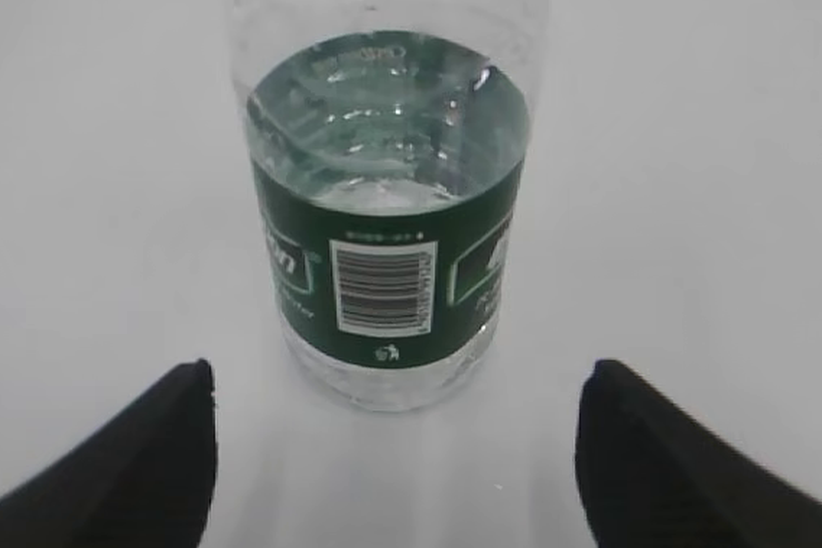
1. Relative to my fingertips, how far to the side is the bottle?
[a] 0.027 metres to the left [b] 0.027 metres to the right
[a]
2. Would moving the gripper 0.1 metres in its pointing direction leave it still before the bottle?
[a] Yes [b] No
[a]
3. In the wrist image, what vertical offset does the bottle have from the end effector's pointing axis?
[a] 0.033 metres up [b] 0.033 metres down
[a]
